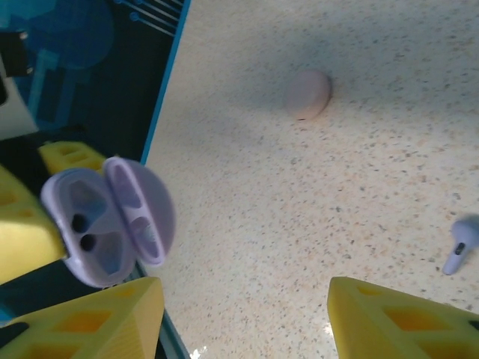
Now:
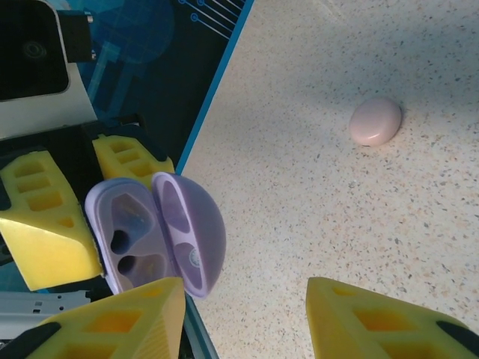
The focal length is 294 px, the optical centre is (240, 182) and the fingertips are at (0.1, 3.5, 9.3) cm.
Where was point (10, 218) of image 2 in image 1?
out of view
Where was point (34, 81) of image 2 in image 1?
out of view
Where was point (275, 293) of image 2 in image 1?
[235, 282]
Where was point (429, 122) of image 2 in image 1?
[355, 87]
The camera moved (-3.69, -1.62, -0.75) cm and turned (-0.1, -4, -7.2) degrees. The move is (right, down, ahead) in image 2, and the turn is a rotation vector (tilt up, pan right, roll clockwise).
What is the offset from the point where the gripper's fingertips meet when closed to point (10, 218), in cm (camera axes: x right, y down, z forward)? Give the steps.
Same point in image 1: out of view, so can't triangulate
Depth ≈ 9.7 cm
Right of the camera = (x − centre x) × depth / focal length = (10 − 240) × 9.7 / 294 = -7.6 cm
Down from the camera = (y − centre y) × depth / focal length = (218 − 182) × 9.7 / 294 = 1.2 cm
Offset = (right, down, depth) − fingertips = (-7.6, 1.2, 9.7) − (0.1, 3.5, 9.3) = (-7.7, -2.3, 0.4) cm
Between the fingers? no
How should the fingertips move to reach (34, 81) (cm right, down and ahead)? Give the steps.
Same point in image 1: out of view, so can't triangulate
Depth ≈ 14.1 cm
Right of the camera = (x − centre x) × depth / focal length = (34 − 240) × 14.1 / 294 = -9.9 cm
Down from the camera = (y − centre y) × depth / focal length = (81 − 182) × 14.1 / 294 = -4.8 cm
Offset = (right, down, depth) − fingertips = (-9.9, -4.8, 14.1) − (0.1, 3.5, 9.3) = (-10.0, -8.3, 4.8) cm
Between the fingers? no
